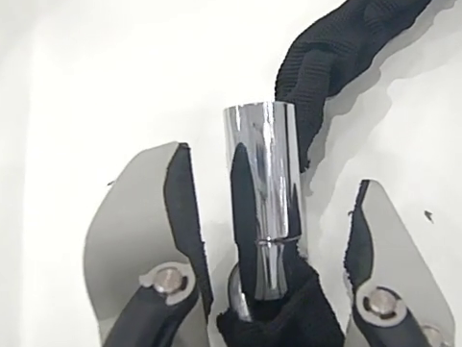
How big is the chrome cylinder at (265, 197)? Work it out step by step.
True size ~ 4.8 cm
Opposite edges: (259, 103), (273, 300)
Apparent size = sqrt((273 - 259)**2 + (300 - 103)**2) = 197 px
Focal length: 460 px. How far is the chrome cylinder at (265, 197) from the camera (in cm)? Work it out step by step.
Distance from the camera = focal length * true size / apparent size = 460 * 4.8 / 197 = 11.2 cm
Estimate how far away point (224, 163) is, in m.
0.162
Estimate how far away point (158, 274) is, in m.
0.084
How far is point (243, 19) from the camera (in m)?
0.191
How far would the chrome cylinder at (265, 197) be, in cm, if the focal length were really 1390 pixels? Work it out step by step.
Distance from the camera = focal length * true size / apparent size = 1390 * 4.8 / 197 = 33.9 cm
